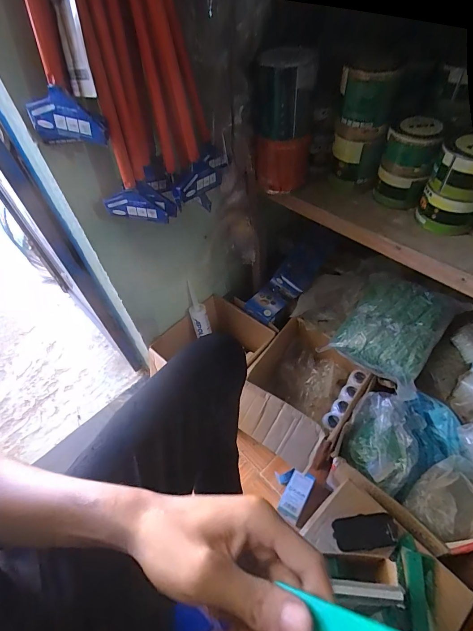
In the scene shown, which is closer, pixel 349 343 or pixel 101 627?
pixel 101 627

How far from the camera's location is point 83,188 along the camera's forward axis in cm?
71.3

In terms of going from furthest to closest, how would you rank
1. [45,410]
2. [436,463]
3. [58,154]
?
[45,410], [436,463], [58,154]

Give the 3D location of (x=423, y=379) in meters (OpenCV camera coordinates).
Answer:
(0.470, 0.160, 0.825)

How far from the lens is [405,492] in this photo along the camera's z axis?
70.2cm

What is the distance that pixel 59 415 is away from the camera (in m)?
1.140

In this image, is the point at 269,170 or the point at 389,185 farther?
the point at 269,170

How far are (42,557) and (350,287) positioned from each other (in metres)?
0.806

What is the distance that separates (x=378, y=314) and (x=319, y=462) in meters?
0.444

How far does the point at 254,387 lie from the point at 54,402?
78.4cm

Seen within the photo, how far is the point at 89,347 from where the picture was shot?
1.323 metres

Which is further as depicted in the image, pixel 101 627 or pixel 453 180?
pixel 453 180

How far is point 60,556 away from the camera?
316 mm

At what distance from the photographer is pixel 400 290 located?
781 millimetres

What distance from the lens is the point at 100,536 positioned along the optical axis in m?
0.234

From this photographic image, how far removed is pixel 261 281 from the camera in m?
1.121

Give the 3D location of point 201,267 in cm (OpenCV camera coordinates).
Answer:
(-9.8, -13.3, 91.6)

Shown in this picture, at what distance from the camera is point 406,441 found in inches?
28.08

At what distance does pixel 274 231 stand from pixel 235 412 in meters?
0.572

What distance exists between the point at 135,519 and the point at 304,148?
2.319ft

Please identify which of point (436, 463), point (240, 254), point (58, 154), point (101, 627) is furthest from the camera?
point (240, 254)

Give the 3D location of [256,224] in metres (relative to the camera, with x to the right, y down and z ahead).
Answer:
(0.058, -0.262, 0.949)

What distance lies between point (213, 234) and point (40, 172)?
39.8 centimetres
